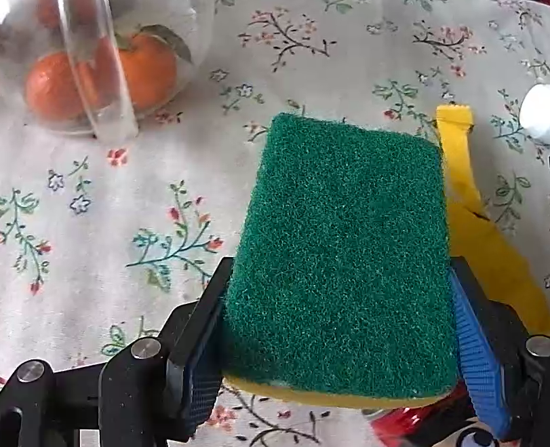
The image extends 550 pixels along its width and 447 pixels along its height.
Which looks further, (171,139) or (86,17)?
(171,139)

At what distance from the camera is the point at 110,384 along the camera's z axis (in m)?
0.070

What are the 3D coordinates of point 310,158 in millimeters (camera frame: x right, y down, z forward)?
(10, -18, 115)

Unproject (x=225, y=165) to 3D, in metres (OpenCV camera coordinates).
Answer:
(-0.023, -0.025, 0.186)

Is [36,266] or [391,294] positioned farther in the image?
[36,266]

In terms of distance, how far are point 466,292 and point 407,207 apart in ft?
0.099

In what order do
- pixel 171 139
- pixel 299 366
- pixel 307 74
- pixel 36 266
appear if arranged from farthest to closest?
1. pixel 307 74
2. pixel 171 139
3. pixel 36 266
4. pixel 299 366

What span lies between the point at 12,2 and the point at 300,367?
0.154 m

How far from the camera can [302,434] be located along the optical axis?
5.78 inches

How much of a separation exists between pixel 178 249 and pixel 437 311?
110 millimetres

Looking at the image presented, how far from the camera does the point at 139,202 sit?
17.6cm

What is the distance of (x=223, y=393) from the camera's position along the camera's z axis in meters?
0.150

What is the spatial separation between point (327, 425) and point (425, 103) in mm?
172

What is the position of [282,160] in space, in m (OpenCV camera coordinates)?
(0.002, -0.017, 0.115)

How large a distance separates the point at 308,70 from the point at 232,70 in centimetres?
4.1

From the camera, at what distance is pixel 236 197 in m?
0.181

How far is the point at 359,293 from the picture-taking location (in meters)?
0.097

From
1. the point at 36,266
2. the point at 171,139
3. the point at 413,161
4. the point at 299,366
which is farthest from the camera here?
the point at 171,139

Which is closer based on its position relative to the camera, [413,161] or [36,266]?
[413,161]

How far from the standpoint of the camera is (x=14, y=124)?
0.598 ft

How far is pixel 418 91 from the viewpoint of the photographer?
8.46 inches

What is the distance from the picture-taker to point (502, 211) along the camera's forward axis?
19.5cm
